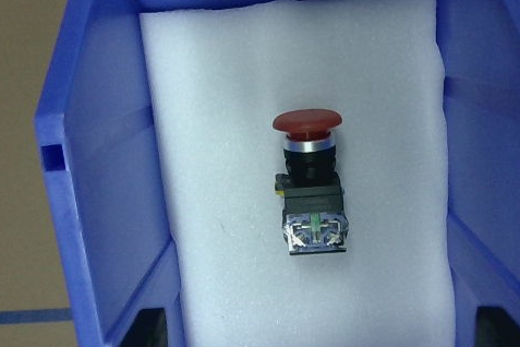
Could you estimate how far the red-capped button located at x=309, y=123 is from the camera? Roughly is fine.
About 10 in.
